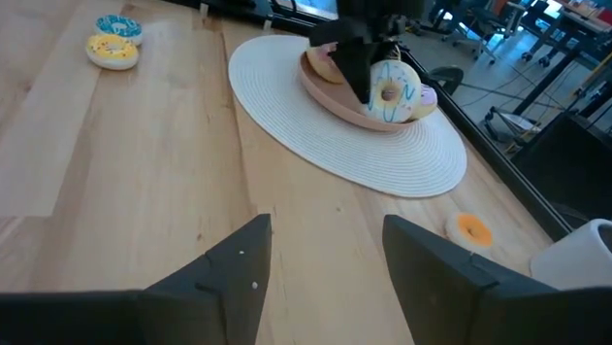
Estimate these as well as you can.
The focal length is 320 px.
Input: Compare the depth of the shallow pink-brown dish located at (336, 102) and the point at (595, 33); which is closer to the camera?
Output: The shallow pink-brown dish located at (336, 102)
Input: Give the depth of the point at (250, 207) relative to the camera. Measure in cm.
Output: 26.9 cm
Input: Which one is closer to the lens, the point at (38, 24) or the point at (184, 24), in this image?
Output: The point at (38, 24)
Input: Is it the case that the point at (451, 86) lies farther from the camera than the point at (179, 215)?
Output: Yes
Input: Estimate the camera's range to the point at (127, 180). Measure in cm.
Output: 24.6 cm
